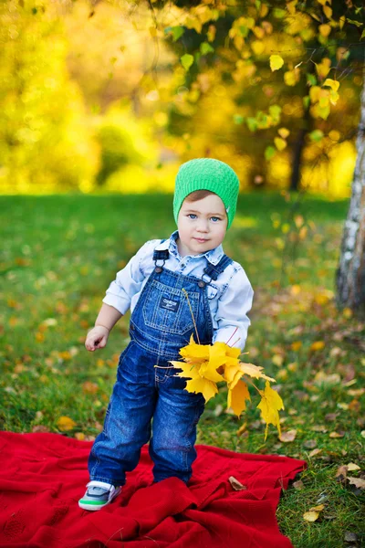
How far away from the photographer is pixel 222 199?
7.84 ft

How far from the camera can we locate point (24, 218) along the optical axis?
392 inches

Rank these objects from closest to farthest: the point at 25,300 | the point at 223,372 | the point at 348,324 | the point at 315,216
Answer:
the point at 223,372
the point at 348,324
the point at 25,300
the point at 315,216

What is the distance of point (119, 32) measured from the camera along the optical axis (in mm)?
3748

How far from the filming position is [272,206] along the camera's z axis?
38.8ft

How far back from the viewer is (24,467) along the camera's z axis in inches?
111

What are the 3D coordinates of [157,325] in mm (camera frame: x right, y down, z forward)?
(-109, 225, 2438)

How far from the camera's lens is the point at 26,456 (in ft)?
9.64

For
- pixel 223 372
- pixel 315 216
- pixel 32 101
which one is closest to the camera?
pixel 223 372

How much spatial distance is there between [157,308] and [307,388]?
5.95ft

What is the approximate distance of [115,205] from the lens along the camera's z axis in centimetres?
1188

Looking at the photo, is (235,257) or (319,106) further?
(235,257)

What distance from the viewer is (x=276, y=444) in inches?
127

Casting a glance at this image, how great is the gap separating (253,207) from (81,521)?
387 inches

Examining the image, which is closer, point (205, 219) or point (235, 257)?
point (205, 219)

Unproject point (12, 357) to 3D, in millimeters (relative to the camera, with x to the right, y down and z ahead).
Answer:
(-1321, 648, 4340)

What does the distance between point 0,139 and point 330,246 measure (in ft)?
41.8

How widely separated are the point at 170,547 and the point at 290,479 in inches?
33.2

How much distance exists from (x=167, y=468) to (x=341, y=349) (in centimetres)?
216

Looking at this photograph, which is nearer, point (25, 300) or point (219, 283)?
point (219, 283)

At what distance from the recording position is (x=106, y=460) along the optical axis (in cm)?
256

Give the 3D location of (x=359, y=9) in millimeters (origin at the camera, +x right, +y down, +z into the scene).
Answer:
(937, -1402, 2967)

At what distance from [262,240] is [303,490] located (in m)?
5.97
